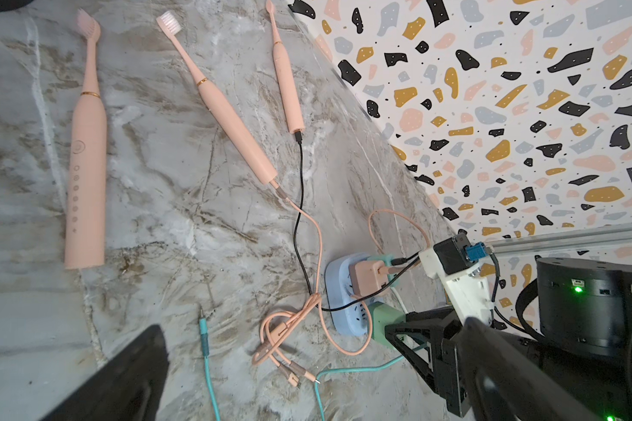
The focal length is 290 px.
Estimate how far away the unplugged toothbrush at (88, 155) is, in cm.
24.0
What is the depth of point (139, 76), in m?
0.299
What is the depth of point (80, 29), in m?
0.257
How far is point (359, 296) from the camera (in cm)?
38.8
